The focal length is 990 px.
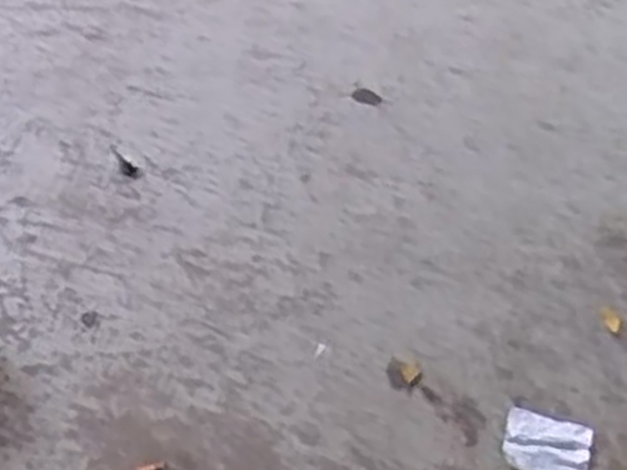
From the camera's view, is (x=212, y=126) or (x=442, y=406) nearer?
(x=442, y=406)

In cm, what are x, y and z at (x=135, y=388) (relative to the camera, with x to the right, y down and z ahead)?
(-29.3, 25.4, 161.0)

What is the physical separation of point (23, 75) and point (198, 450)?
3.123 feet

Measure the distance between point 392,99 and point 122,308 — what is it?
2.710 ft

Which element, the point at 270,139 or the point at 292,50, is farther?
the point at 292,50

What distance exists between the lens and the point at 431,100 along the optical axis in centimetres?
217.5

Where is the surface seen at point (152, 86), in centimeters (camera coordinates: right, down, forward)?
(-34.3, -31.7, 209.1)

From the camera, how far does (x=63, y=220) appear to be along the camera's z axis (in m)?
1.832

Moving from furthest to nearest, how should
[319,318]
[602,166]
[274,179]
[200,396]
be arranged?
[602,166]
[274,179]
[319,318]
[200,396]

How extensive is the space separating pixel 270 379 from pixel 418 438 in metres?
0.259

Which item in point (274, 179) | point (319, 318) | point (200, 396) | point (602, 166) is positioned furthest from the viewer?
point (602, 166)

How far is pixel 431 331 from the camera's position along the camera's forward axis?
1781mm

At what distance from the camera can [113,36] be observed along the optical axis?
2.225m

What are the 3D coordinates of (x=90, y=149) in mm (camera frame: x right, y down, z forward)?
(-442, -172, 1937)

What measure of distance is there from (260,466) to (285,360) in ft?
0.720

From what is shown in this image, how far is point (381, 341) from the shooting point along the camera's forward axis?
1758 mm

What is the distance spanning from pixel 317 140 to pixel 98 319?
2.098ft

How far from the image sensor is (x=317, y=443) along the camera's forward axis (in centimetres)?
160.2

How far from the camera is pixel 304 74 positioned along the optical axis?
2.226 m

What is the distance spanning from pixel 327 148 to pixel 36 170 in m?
0.597

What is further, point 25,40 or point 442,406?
point 25,40

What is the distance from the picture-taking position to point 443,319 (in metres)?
1.811

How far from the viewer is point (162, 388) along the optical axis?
1.617m
